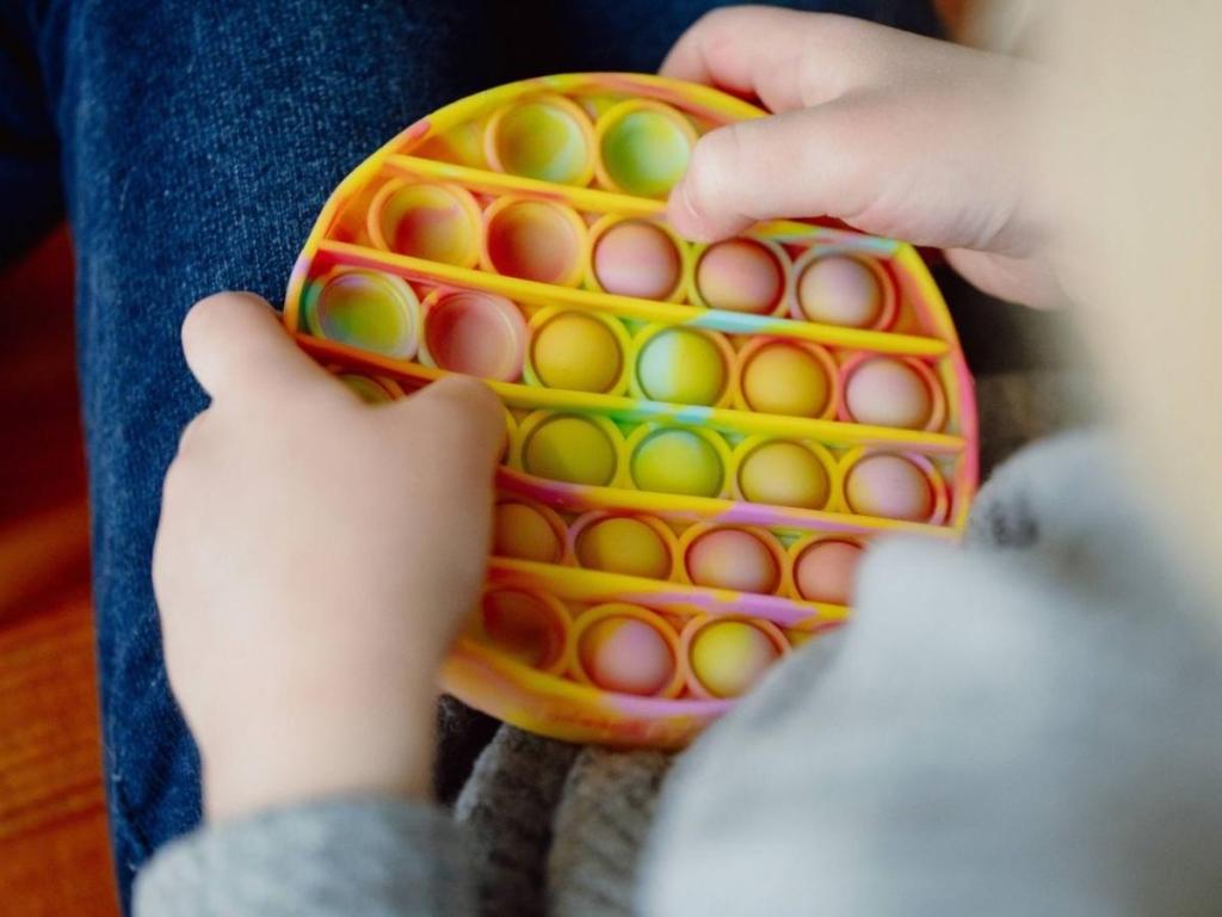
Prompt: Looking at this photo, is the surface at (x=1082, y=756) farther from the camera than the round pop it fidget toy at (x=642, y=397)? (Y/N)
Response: N

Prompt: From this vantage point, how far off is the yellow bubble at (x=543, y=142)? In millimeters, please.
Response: 326 mm

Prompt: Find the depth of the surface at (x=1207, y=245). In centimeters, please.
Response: 23.0 cm

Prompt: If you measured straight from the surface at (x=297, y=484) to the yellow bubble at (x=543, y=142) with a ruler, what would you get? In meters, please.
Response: 0.088 m

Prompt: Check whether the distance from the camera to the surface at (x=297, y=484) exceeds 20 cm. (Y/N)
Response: Y

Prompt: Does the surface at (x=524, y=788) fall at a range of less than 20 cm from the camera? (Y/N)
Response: N

